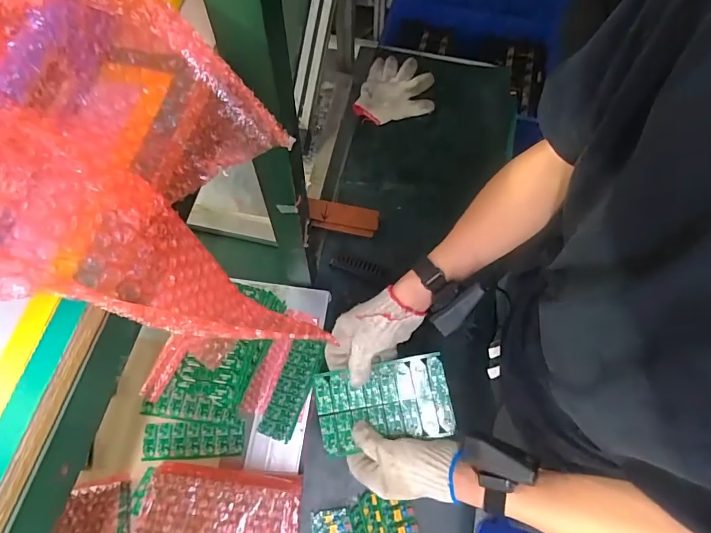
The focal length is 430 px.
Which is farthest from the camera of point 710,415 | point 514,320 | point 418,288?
point 514,320

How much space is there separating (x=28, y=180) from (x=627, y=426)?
43.4 centimetres

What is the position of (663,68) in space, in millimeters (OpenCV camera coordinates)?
(195, -126, 273)

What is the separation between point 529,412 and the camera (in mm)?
585

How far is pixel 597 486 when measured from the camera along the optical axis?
412 millimetres

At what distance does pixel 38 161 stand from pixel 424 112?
78.9cm

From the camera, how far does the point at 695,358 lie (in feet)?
0.860

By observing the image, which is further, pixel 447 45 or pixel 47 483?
pixel 447 45

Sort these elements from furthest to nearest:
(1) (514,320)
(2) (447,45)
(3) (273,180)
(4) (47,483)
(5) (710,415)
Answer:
1. (2) (447,45)
2. (1) (514,320)
3. (3) (273,180)
4. (5) (710,415)
5. (4) (47,483)

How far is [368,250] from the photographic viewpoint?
75.1 cm

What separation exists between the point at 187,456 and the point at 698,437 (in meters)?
0.583

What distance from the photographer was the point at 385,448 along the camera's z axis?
48.5 centimetres

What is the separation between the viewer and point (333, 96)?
880mm

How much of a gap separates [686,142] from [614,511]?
1.075 feet

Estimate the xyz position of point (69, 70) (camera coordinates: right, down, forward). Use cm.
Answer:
(-15.7, -10.7, 23.7)

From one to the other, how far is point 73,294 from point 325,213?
22.85 inches

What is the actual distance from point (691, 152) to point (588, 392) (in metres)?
0.226

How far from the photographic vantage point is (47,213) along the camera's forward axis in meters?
0.207

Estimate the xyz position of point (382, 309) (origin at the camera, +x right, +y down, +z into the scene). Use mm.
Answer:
(32, 50, 508)

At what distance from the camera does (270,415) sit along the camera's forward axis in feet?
2.056

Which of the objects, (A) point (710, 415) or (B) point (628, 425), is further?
(B) point (628, 425)

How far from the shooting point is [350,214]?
0.757 metres

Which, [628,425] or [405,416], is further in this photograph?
[405,416]
